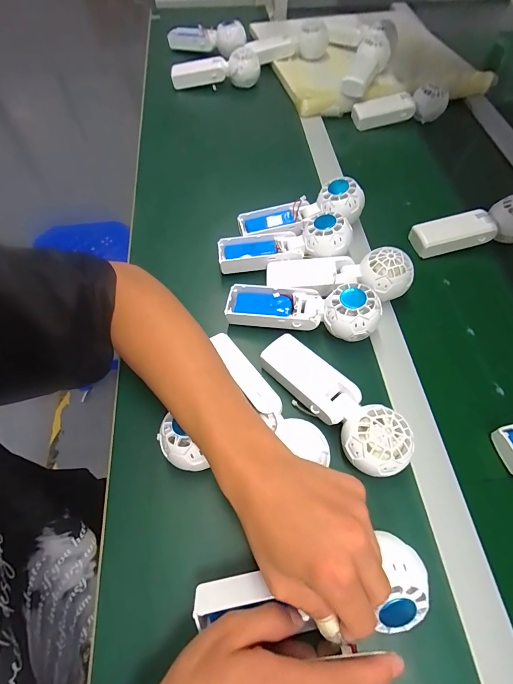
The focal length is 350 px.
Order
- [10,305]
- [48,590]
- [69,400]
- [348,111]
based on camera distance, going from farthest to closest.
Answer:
[69,400] > [348,111] > [48,590] > [10,305]

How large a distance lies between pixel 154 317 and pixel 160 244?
0.520 m

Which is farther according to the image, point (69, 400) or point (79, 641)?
point (69, 400)

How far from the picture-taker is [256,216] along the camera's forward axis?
50.2 centimetres

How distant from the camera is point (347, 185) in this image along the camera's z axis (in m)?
0.464

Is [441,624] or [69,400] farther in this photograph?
[69,400]

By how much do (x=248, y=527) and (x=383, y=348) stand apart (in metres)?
0.245

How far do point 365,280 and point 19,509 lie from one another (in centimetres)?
40.2

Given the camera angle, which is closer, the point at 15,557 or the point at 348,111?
the point at 15,557

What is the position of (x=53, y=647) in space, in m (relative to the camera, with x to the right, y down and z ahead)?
(-0.168, 0.253, 0.289)

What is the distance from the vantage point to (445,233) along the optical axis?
48.3 cm

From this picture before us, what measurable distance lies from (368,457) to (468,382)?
0.598 ft

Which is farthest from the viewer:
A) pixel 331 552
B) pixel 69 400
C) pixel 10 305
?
pixel 69 400

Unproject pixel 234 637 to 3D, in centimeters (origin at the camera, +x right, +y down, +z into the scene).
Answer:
(-1.4, 19.8, 23.4)

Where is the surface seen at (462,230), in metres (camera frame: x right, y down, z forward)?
(0.286, -0.155, 0.486)

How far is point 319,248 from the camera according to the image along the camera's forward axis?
0.440 meters

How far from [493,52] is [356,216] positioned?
1.330 metres

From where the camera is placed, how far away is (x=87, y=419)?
1.113 metres

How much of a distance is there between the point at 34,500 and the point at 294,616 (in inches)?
8.47

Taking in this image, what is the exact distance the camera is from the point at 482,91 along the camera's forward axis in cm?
71.7

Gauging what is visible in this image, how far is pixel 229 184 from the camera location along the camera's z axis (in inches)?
27.77

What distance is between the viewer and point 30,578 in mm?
281

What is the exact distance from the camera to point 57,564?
0.300m
